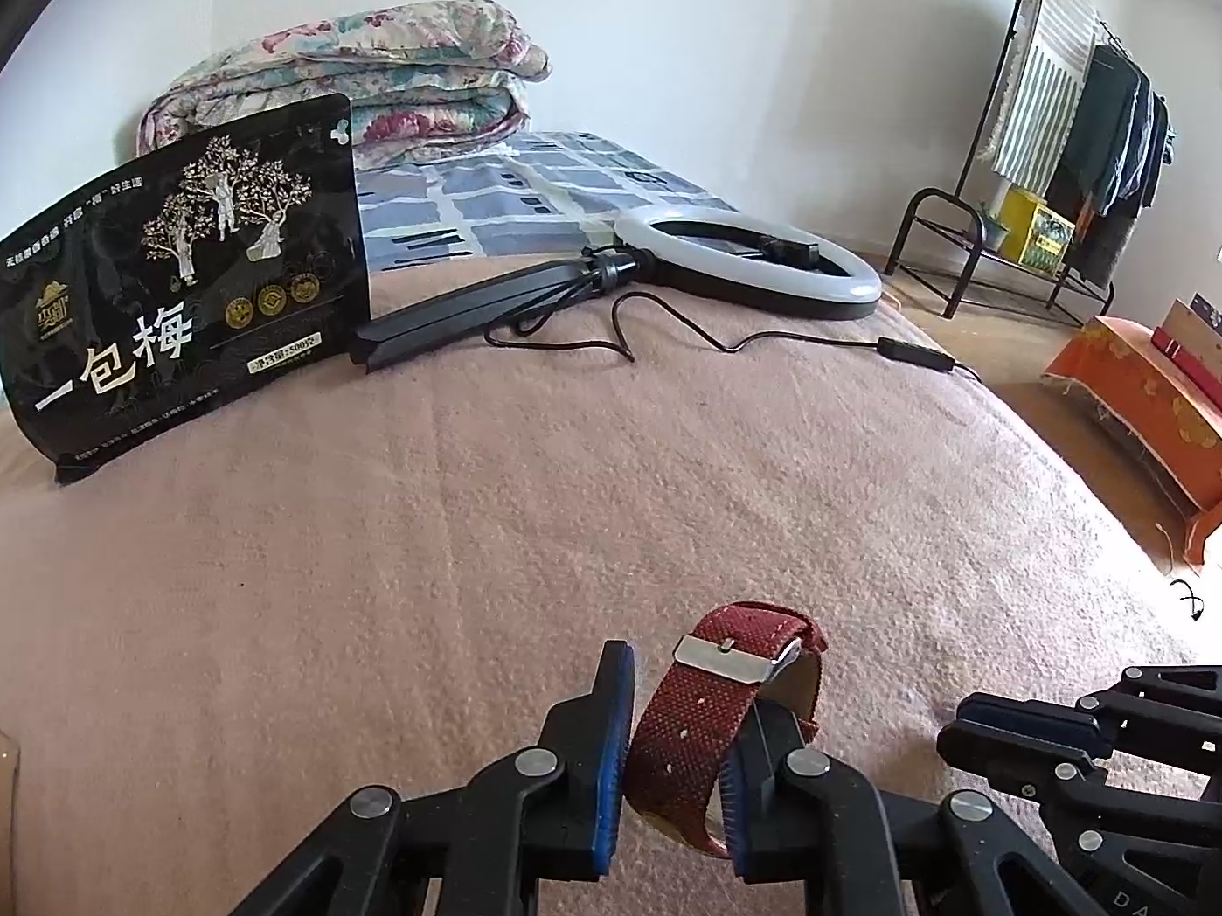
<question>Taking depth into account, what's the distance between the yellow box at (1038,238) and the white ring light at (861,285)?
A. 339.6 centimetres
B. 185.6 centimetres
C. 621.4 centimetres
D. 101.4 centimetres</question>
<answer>B</answer>
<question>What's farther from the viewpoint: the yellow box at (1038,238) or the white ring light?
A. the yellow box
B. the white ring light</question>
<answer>A</answer>
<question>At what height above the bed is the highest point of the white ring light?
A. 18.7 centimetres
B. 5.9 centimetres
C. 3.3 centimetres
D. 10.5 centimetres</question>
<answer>C</answer>
